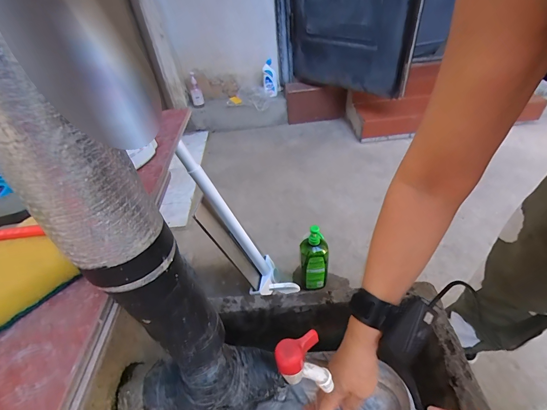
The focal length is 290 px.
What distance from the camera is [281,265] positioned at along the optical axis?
1.143 metres

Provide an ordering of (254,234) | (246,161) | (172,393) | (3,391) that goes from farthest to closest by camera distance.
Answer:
(246,161) > (254,234) > (172,393) > (3,391)

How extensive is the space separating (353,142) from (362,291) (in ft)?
5.018

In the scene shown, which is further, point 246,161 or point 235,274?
point 246,161

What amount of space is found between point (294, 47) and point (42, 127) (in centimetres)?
215.5

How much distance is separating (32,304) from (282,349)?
0.225 meters

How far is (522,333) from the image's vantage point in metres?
0.648

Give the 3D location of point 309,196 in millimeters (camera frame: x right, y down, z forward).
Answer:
(186, -42, 1491)

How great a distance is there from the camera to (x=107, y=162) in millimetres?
140

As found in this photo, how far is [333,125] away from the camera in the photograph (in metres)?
1.986

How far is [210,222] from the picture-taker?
83.1cm

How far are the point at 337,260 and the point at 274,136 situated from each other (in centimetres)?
114.8

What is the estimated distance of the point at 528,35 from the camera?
0.207 m

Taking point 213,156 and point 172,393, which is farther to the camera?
point 213,156

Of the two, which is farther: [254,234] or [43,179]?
[254,234]

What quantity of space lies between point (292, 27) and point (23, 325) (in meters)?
2.129

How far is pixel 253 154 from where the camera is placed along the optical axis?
1.869 meters

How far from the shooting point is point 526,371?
80.2 cm

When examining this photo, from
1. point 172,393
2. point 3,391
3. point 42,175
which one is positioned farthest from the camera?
point 172,393

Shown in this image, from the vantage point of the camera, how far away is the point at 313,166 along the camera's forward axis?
5.469 ft

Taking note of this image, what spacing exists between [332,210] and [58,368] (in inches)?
52.36

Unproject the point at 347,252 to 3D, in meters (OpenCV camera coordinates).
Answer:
(0.297, 0.192, 1.160)

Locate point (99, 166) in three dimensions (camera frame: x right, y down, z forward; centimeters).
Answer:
(-8.2, -1.8, 13.6)
